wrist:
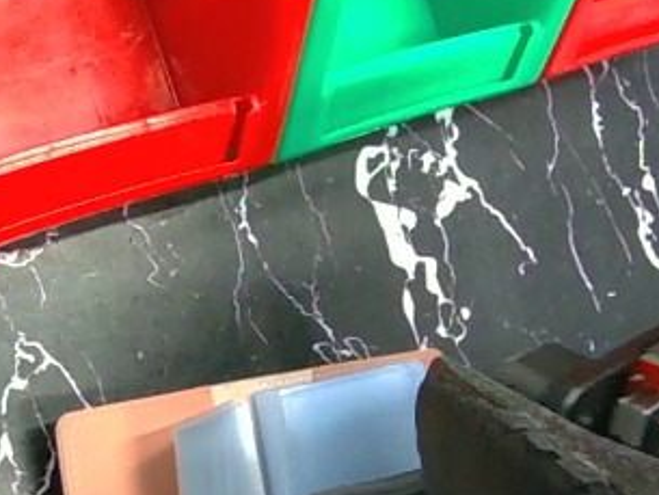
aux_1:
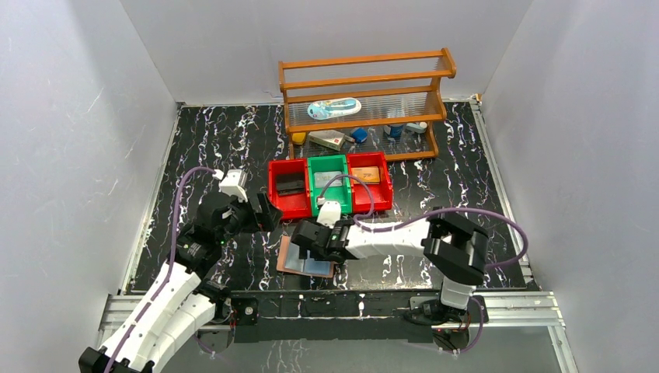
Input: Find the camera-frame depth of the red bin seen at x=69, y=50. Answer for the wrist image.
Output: The depth is 295 millimeters.
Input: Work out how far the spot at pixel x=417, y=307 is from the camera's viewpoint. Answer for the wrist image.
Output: Depth: 362 millimeters.
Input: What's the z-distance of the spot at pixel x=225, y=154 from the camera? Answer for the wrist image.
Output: Estimated at 285 millimeters.
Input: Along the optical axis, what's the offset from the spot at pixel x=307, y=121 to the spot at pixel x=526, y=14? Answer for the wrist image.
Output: My estimate is 56 millimeters.
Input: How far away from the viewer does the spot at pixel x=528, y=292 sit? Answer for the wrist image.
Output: It's about 394 millimeters away.
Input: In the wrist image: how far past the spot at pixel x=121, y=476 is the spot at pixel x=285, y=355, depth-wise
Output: The spot at pixel x=285, y=355 is 59 millimeters farther back.
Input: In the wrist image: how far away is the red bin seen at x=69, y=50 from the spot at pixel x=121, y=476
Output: Best guess: 136 millimeters.
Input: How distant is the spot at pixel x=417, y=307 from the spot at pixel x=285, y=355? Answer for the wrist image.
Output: ~61 millimeters
